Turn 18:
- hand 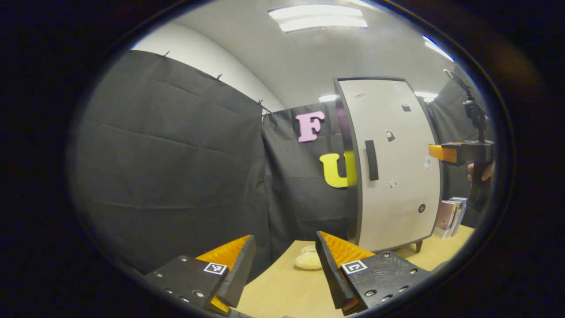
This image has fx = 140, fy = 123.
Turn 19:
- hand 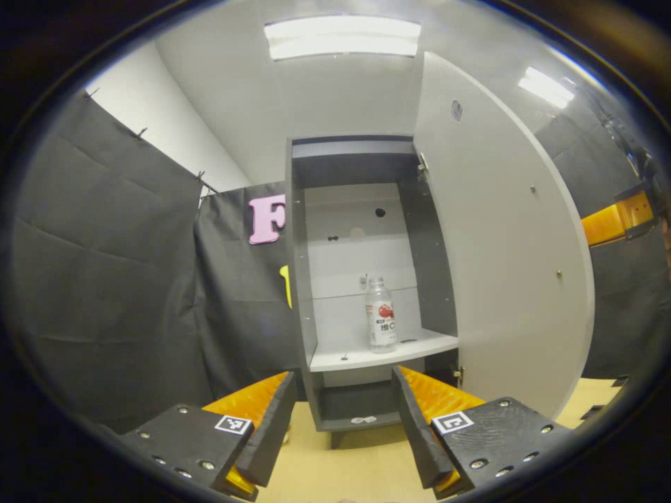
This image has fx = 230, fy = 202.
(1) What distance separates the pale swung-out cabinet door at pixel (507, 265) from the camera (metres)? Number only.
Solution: 0.29
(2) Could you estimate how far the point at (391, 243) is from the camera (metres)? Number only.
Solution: 0.81
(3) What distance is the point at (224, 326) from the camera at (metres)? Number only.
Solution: 1.02
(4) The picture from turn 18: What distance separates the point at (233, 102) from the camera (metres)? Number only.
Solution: 1.10
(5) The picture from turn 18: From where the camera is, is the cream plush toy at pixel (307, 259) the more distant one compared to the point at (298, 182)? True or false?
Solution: False.
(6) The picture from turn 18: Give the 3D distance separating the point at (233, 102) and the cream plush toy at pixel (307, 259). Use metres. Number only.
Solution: 1.37
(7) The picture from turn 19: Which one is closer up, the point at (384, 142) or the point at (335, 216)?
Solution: point at (384, 142)
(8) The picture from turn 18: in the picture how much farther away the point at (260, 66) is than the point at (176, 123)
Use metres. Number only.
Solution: 1.31
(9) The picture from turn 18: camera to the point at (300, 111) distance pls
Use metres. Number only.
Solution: 1.45
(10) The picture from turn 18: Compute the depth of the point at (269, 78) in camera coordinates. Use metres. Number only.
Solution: 2.29
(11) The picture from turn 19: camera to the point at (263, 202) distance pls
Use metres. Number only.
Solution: 1.37
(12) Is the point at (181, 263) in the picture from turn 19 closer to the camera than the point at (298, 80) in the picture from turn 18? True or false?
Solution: True.
